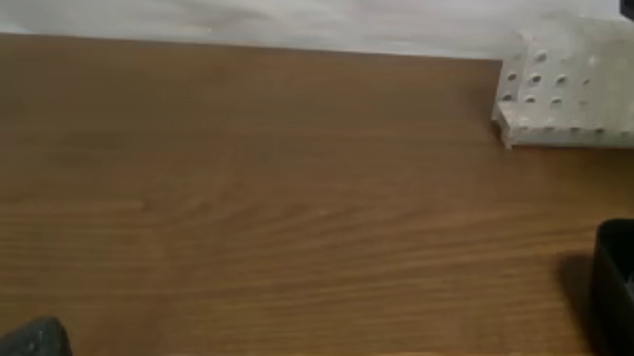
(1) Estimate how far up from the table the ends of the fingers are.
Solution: 174 mm
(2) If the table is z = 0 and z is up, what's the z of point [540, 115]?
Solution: 30 mm
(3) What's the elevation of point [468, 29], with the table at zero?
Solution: 31 mm
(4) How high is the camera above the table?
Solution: 253 mm
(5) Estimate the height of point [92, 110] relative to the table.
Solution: 0 mm
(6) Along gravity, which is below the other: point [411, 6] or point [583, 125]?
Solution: point [583, 125]
